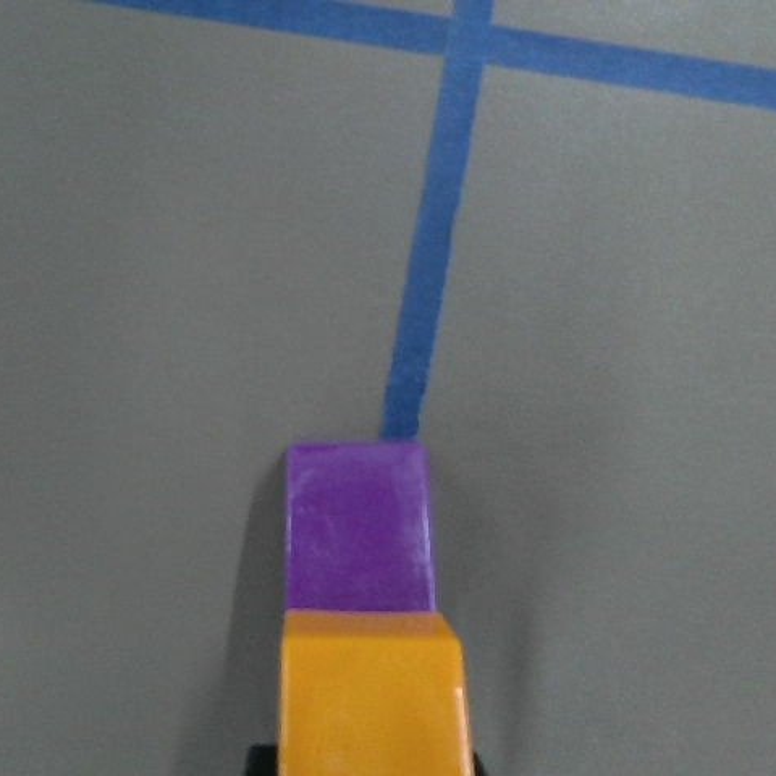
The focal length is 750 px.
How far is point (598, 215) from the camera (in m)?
0.186
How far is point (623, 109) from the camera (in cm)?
18.6
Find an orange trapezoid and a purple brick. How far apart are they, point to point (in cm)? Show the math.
Orange trapezoid: at (369, 697), depth ≈ 12.5 cm
Purple brick: at (361, 524), depth ≈ 16.6 cm
Offset across the image ≈ 2.2 cm
Depth offset = 16.6 − 12.5 = 4.1 cm
Distance = √(offset across the image² + depth offset²) = √(2.2² + 4.1²) = 4.7 cm
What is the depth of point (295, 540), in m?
0.165
